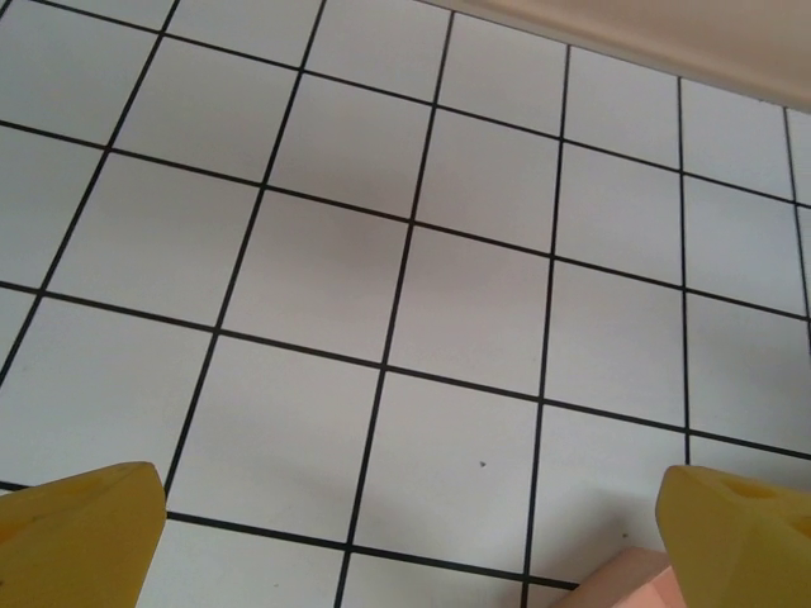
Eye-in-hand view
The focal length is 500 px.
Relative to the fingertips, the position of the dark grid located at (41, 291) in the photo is higher.
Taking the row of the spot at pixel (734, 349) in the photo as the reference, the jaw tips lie below it.
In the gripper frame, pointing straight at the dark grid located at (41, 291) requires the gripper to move down.
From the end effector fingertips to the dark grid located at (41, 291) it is 28 centimetres.
